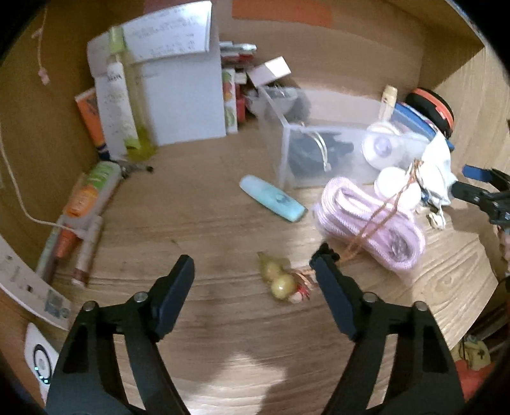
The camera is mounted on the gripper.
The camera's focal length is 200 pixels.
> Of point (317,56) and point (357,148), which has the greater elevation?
Point (317,56)
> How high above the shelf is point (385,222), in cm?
About 2.2 cm
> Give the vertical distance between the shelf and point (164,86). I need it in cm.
About 9.8 cm
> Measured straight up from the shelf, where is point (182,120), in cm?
About 3.7 cm
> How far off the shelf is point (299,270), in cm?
About 0.0 cm
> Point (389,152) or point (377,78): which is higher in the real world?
Point (377,78)
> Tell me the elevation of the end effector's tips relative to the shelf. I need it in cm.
About 2.3 cm
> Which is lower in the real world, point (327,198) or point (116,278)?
Point (116,278)
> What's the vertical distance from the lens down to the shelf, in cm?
About 14.2 cm
